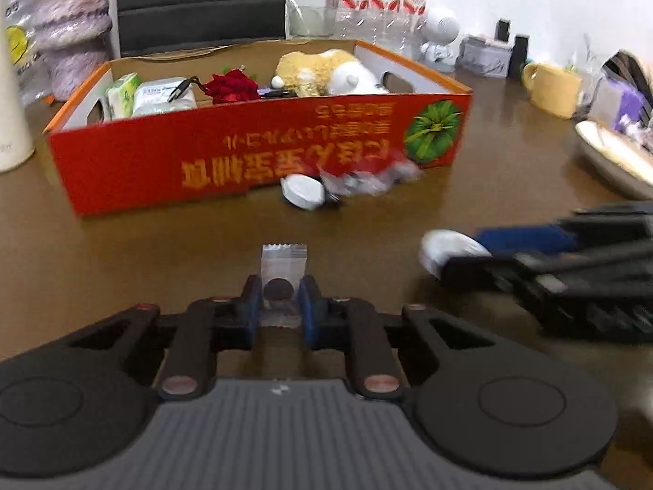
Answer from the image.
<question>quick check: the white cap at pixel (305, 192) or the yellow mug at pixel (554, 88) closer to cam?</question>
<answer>white cap</answer>
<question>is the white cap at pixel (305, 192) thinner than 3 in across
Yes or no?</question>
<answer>yes</answer>
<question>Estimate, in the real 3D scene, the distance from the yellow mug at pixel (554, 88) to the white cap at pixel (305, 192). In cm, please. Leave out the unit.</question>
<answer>53.6</answer>
